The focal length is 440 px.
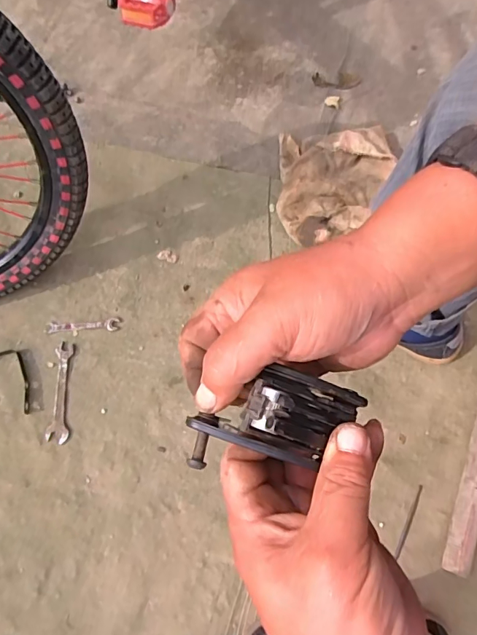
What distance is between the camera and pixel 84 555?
60.0cm

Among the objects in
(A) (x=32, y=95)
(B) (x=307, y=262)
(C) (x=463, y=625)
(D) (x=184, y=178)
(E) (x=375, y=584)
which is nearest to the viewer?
(E) (x=375, y=584)

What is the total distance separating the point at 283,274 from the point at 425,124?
0.273 metres

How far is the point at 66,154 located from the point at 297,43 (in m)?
0.644

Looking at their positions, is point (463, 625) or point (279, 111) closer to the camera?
point (463, 625)

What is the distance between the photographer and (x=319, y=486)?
8.05 inches

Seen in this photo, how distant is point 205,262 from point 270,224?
13.5 centimetres

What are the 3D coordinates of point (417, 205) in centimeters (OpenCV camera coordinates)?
(8.7, -5.4, 21.4)

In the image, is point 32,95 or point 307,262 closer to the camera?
point 307,262

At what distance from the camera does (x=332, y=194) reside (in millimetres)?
732

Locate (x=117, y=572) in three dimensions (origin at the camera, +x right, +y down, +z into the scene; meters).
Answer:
(-0.163, 0.345, 0.596)

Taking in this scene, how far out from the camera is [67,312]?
0.709m

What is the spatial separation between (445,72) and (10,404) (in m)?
0.987

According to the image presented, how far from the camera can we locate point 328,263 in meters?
0.210

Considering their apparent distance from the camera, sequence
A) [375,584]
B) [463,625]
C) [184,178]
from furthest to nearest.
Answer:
[184,178], [463,625], [375,584]

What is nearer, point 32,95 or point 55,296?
point 32,95

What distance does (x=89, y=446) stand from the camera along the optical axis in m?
0.644

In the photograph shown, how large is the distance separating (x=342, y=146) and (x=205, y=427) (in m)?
0.644

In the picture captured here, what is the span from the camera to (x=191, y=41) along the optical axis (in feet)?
2.938

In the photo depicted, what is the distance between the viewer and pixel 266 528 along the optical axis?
210 mm

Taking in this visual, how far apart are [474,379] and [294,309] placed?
59.2 cm

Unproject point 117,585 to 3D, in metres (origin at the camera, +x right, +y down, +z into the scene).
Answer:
(-0.162, 0.359, 0.590)

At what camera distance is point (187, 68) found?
0.870m
